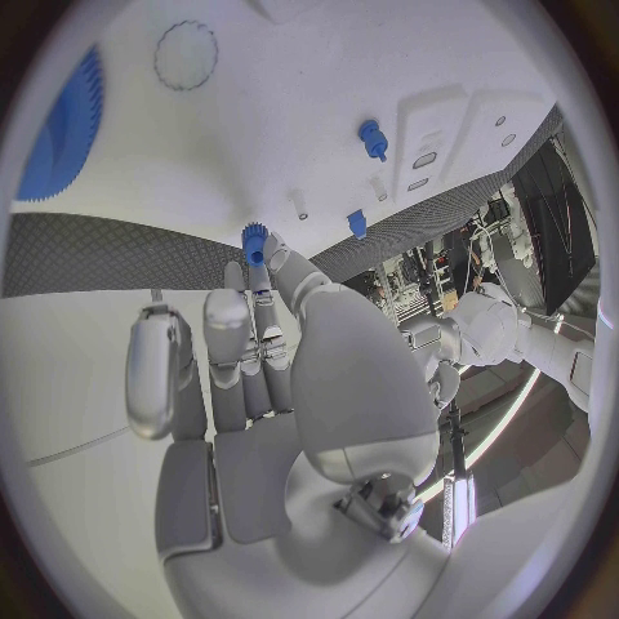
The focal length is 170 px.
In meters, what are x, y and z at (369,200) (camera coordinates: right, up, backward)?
(0.075, 0.099, -0.174)

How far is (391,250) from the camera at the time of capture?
0.455 metres

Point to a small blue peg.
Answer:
(254, 239)

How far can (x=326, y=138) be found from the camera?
9.0 centimetres

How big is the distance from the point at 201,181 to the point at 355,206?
6.23 inches

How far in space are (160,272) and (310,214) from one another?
0.172 meters

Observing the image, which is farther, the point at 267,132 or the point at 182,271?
the point at 182,271

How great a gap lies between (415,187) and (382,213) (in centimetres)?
6.5

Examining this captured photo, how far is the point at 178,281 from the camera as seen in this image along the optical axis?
0.188 m

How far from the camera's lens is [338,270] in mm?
462

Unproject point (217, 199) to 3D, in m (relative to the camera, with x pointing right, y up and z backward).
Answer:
(-0.061, 0.063, -0.105)

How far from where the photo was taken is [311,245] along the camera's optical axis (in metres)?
0.246

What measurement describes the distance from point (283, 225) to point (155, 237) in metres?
0.122

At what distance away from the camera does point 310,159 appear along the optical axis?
0.335ft

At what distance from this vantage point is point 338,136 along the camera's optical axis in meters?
0.089

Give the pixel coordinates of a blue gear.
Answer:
(65, 129)

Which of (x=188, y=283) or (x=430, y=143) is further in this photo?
(x=188, y=283)

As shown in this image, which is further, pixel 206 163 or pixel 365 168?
pixel 365 168

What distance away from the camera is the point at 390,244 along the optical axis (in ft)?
1.266
